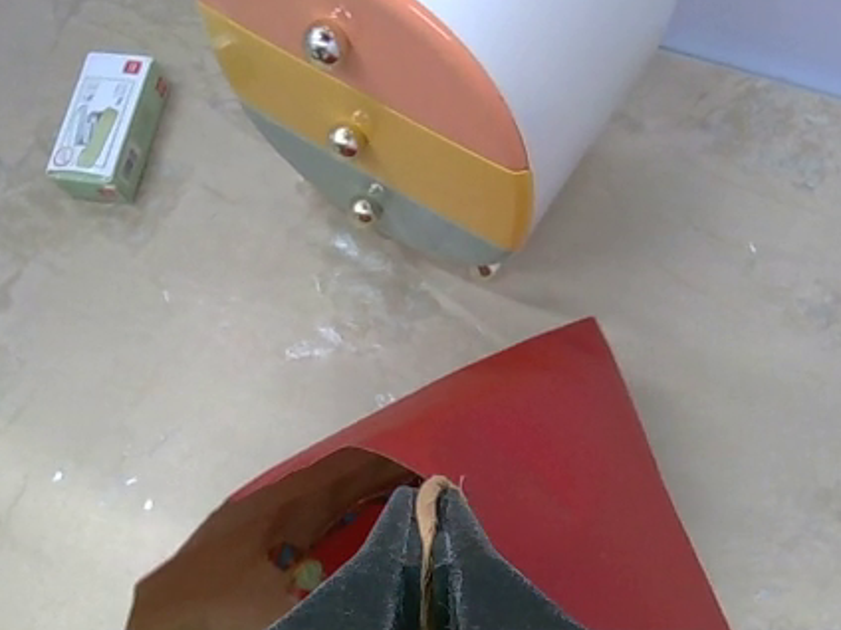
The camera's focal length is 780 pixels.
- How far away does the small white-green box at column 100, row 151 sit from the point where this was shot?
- I'd say 0.573 meters.
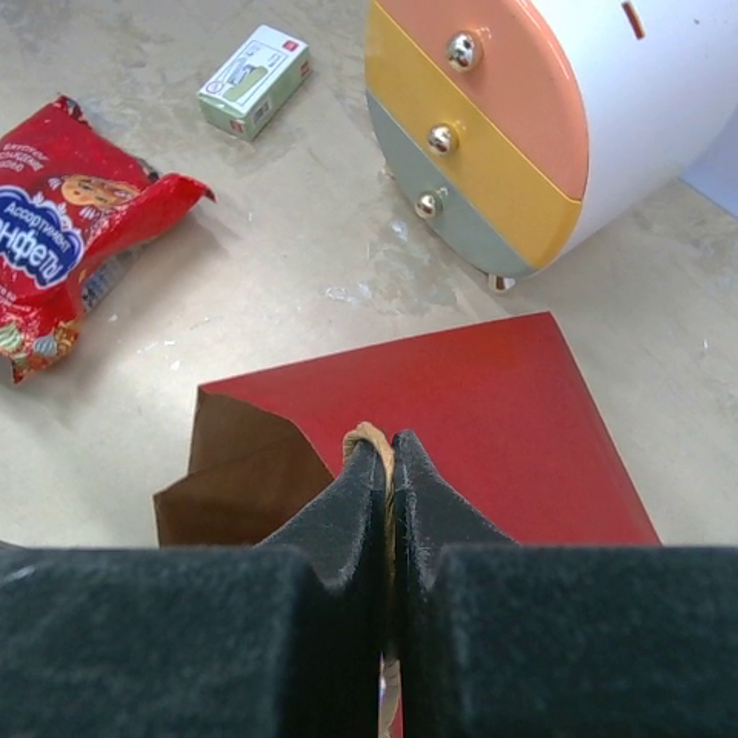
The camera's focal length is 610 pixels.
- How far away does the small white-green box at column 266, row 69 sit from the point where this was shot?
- I'd say 0.574 meters.
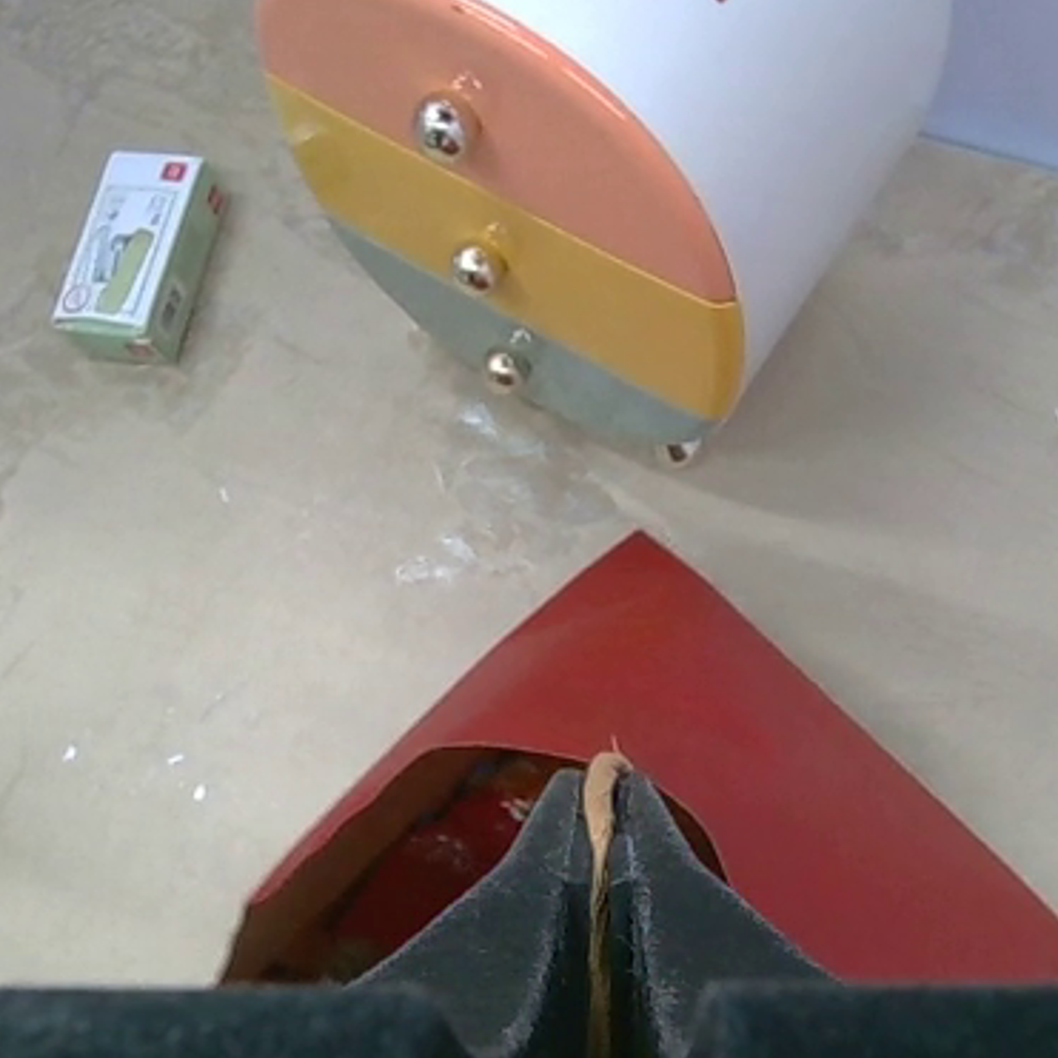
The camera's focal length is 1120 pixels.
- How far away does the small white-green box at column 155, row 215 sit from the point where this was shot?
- I'd say 0.593 meters.
